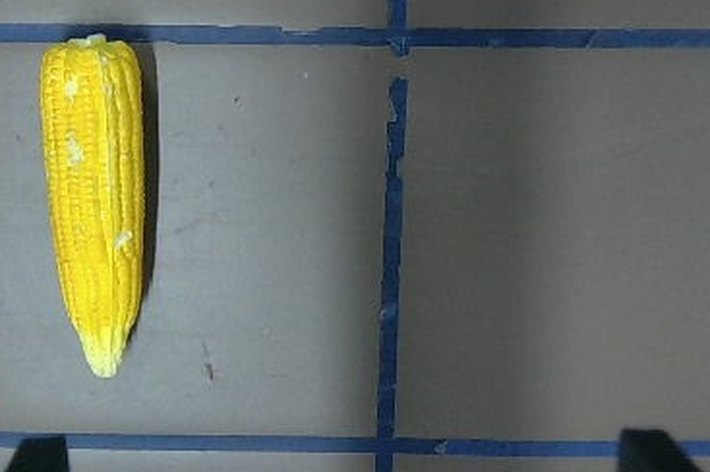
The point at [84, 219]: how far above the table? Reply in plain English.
Measured up from the table, the point at [84, 219] is at 4.1 centimeters.

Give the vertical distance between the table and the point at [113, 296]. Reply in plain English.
The point at [113, 296] is 3.7 centimeters above the table.

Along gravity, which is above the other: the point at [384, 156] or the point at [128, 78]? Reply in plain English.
Of the point at [384, 156] and the point at [128, 78], the point at [128, 78] is higher.

